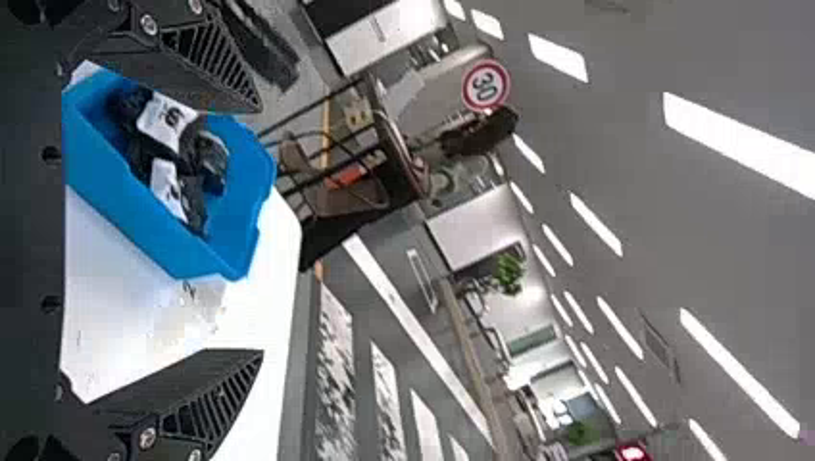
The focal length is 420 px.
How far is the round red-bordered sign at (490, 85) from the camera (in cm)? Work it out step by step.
Physical size ≈ 39.7 cm
Edge pixels: (464, 85), (510, 85)
Size in pixels = 510 - 464 = 46 px
Depth = focal length * physical size / size in pixels = 420 * 39.7 / 46 = 362.5 cm
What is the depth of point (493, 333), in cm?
737.1
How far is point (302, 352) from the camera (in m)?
2.243
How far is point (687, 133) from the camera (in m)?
2.680
